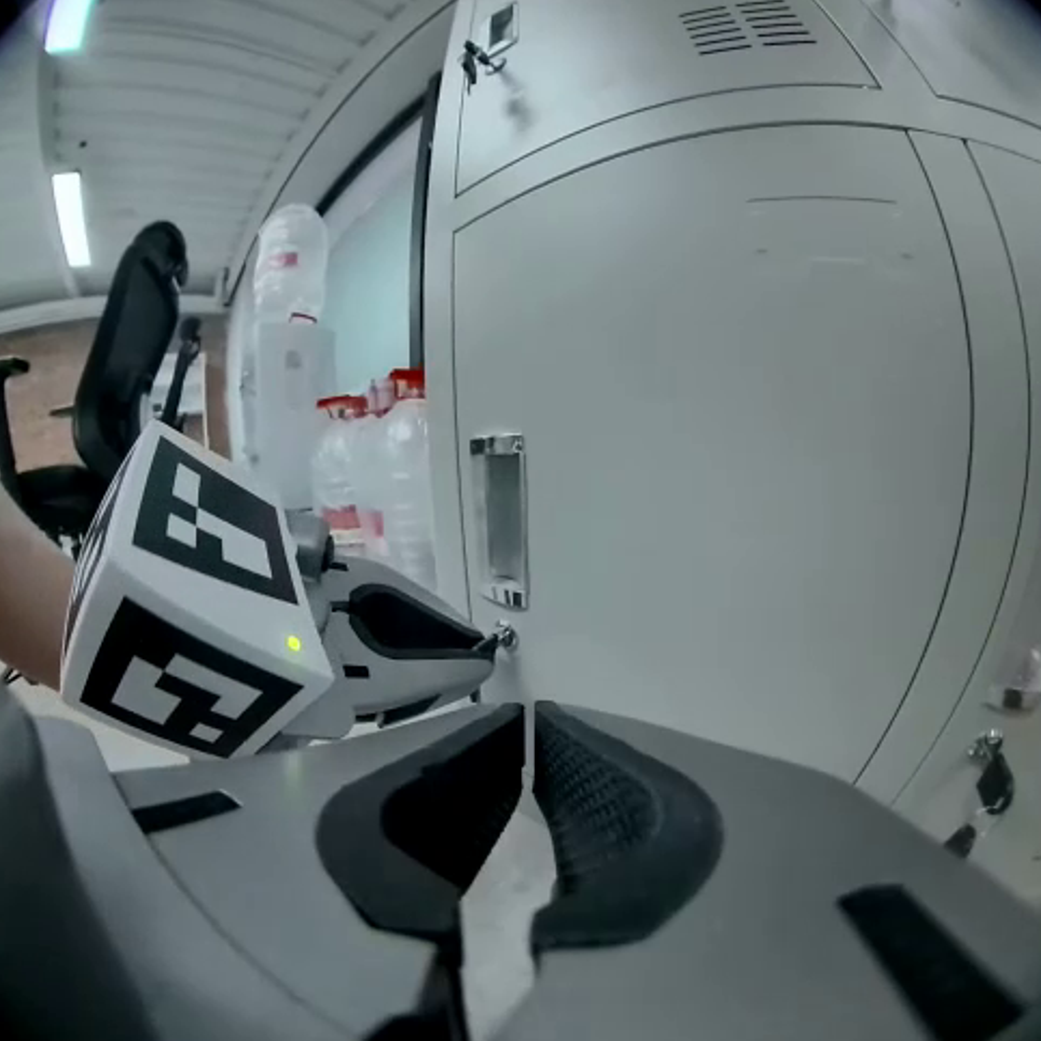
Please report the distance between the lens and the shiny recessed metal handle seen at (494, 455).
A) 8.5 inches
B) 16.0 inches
A
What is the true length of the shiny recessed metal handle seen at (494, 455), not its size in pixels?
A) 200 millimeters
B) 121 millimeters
B
